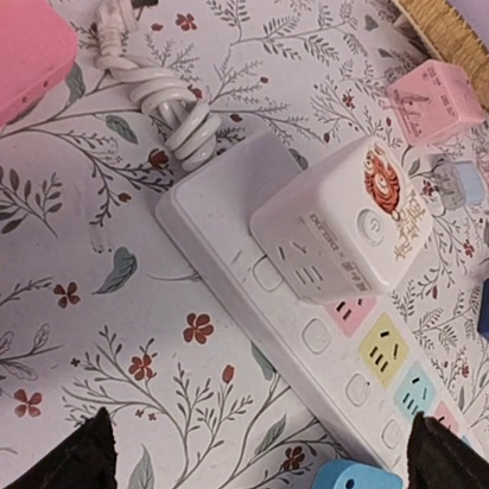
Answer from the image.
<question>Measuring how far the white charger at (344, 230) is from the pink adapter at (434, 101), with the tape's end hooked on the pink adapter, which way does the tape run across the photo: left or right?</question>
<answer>left</answer>
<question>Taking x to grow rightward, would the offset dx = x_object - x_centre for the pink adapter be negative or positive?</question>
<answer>positive</answer>
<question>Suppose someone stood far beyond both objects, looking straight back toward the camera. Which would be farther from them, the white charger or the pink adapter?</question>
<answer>the white charger</answer>
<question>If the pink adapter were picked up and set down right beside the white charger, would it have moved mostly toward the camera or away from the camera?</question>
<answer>toward the camera</answer>
